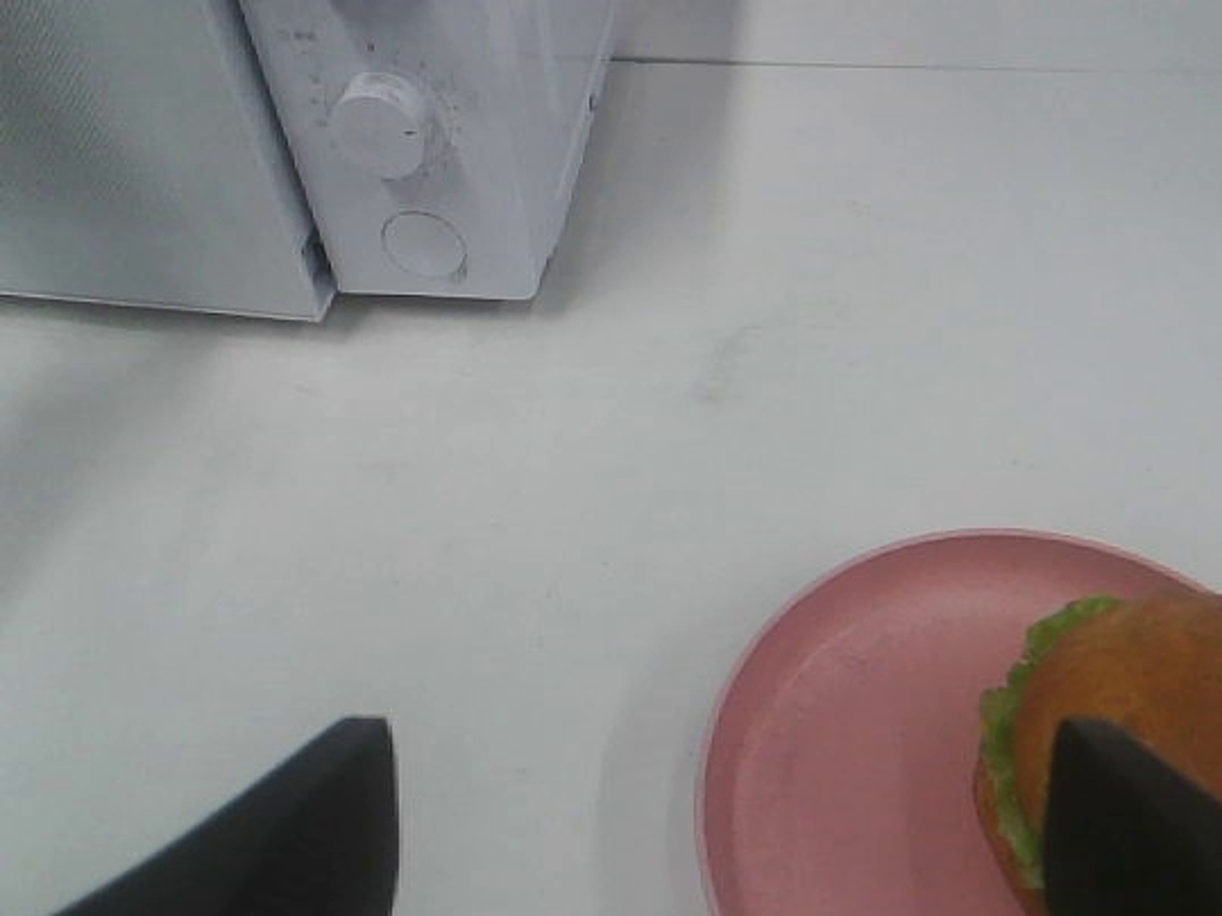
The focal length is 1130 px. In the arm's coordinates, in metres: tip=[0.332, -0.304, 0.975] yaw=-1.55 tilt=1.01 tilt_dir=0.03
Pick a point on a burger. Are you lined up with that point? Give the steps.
Burger: at (1214, 751)
Spot straight below the gripper: below the image
Offset right in the image: about 0.120 m
Offset up in the image: about 0.070 m
Image right, in the arm's axes = (cos(yaw), sin(yaw)) = (cos(-1.55), sin(-1.55)) = (0.021, -1.000)
Image up, in the arm's axes = (-sin(yaw), cos(yaw)) = (1.000, 0.021)
Move = offset right * image right + offset up * image up = 0.120 * (0.021, -1.000) + 0.070 * (1.000, 0.021) = (0.073, -0.119) m
Target = tip + move = (0.332, -0.304) + (0.073, -0.119) = (0.405, -0.423) m
Distance to move = sqrt(0.073^2 + (-0.119)^2) = 0.140 m
Lined up (within 0.02 m)? 0.140 >= 0.02, so no
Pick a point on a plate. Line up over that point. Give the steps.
Plate: at (839, 794)
Spot straight below the gripper: below the image
Offset right in the image: about 0.039 m
Offset up in the image: about 0.097 m
Image right, in the arm's axes = (cos(yaw), sin(yaw)) = (cos(-1.55), sin(-1.55)) = (0.021, -1.000)
Image up, in the arm's axes = (-sin(yaw), cos(yaw)) = (1.000, 0.021)
Move = offset right * image right + offset up * image up = 0.039 * (0.021, -1.000) + 0.097 * (1.000, 0.021) = (0.098, -0.037) m
Target = tip + move = (0.332, -0.304) + (0.098, -0.037) = (0.430, -0.341) m
Distance to move = sqrt(0.098^2 + (-0.037)^2) = 0.105 m
Already lined up (within 0.02 m)? 0.105 >= 0.02, so no
